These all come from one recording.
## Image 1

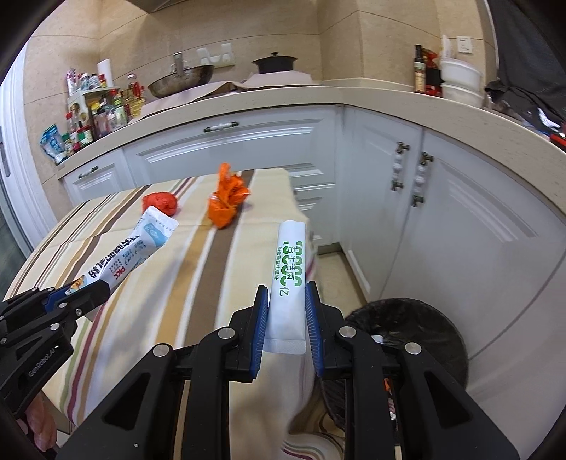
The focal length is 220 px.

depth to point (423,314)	33.7 cm
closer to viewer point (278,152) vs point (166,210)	point (166,210)
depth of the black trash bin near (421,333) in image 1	34.1 cm
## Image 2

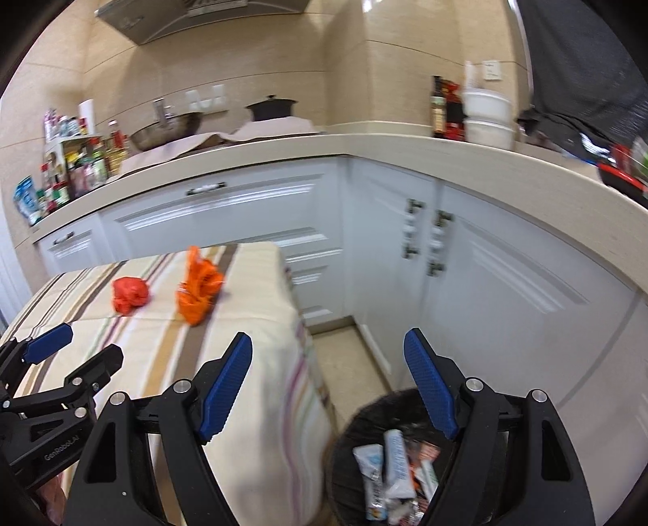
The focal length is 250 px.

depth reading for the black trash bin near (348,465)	28.2 cm
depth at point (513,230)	23.8 cm
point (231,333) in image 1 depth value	7.6 cm
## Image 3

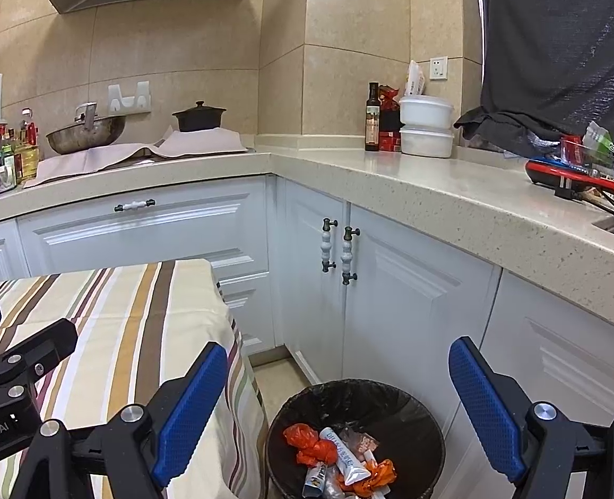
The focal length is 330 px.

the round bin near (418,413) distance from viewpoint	46.3 cm
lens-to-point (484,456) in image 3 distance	36.7 cm
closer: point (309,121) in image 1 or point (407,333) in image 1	point (407,333) in image 1
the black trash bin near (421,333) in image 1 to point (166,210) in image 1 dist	51.9 cm
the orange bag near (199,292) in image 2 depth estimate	26.5 cm
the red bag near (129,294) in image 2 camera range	25.8 cm
